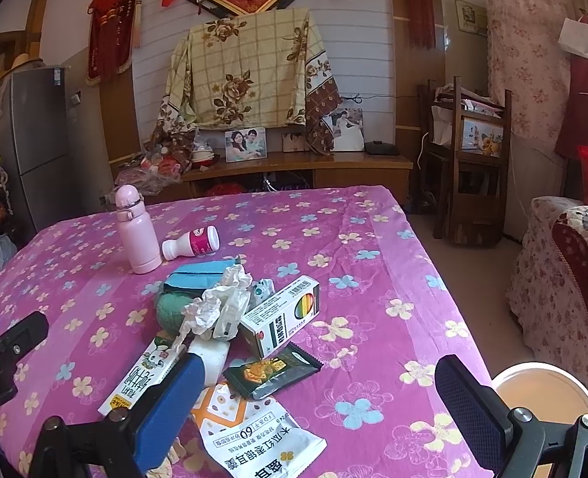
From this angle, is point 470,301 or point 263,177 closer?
point 470,301

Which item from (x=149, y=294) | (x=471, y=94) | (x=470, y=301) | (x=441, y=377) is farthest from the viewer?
(x=471, y=94)

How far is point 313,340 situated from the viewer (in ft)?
1.00

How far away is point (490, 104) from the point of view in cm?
109.9

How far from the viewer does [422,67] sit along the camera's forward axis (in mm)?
1383

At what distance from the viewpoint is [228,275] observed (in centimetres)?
29.4

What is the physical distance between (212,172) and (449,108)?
1.32 meters

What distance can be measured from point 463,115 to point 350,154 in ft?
2.31

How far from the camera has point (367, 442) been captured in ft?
0.61

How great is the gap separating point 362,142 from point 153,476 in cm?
176.8

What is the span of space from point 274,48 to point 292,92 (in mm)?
316

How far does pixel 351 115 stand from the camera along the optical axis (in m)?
1.59

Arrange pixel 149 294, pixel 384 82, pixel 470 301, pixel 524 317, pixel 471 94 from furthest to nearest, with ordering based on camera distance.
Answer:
pixel 384 82, pixel 471 94, pixel 470 301, pixel 524 317, pixel 149 294

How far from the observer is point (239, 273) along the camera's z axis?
0.969 ft

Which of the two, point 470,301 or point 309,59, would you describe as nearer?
point 470,301

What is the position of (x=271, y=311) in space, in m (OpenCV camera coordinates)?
(-0.024, 0.075, 0.285)

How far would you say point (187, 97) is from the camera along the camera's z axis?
4.810ft

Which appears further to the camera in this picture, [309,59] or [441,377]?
[309,59]

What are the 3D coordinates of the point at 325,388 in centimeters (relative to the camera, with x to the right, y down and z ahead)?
(2.9, 14.6, 24.4)

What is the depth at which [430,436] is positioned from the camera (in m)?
0.18

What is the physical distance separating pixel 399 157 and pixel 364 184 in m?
0.27

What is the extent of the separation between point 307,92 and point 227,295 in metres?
1.39

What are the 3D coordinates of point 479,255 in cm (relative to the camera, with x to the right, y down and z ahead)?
(97.2, 6.1, 122.5)
